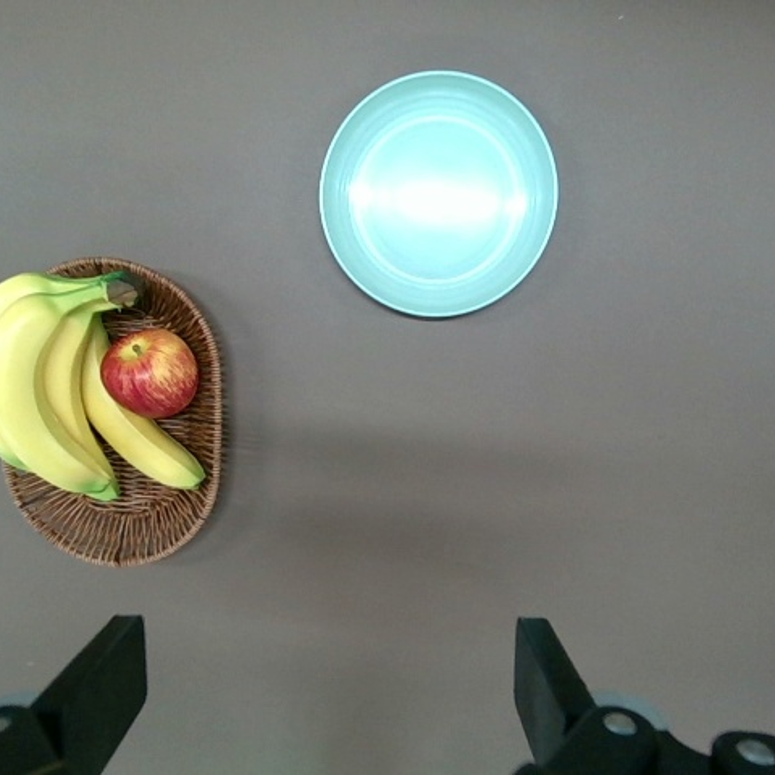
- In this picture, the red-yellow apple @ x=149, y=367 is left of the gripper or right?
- Measured against the claw, the red-yellow apple @ x=149, y=367 lies left.
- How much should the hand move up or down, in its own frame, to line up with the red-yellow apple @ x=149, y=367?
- The up/down move of the end effector in its own frame that lines it up with the red-yellow apple @ x=149, y=367 is 54 mm up.
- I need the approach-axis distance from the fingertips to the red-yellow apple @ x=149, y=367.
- The red-yellow apple @ x=149, y=367 lies ahead of the gripper tips, along the gripper axis, by 349 mm.
